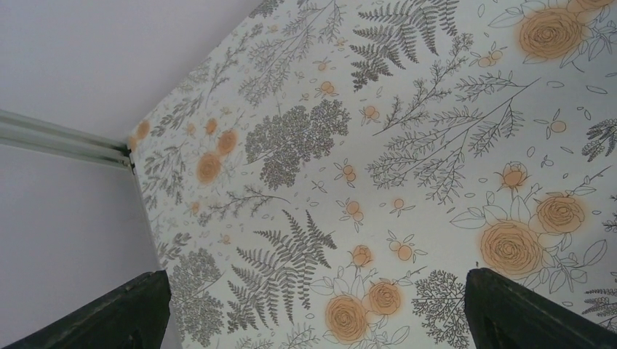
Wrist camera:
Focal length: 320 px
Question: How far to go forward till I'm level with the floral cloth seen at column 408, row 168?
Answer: around 18 cm

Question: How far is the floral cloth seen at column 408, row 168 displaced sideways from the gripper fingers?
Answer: right: 8 cm

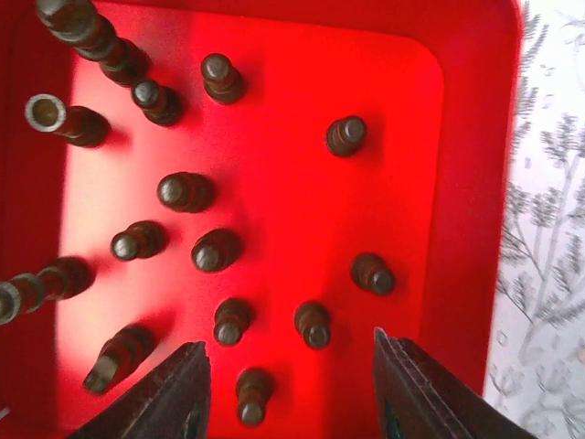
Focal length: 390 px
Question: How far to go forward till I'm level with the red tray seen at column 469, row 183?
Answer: around 6 cm

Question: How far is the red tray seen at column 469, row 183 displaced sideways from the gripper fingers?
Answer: right: 6 cm

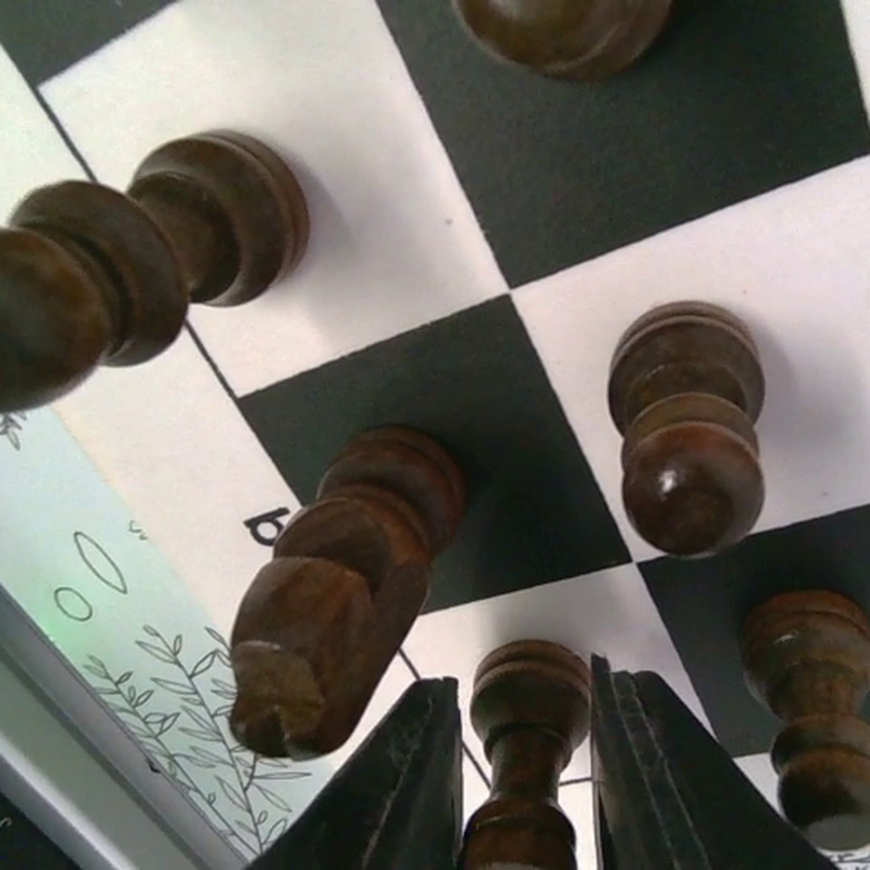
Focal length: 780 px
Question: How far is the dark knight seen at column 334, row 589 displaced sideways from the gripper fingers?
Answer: left: 2 cm

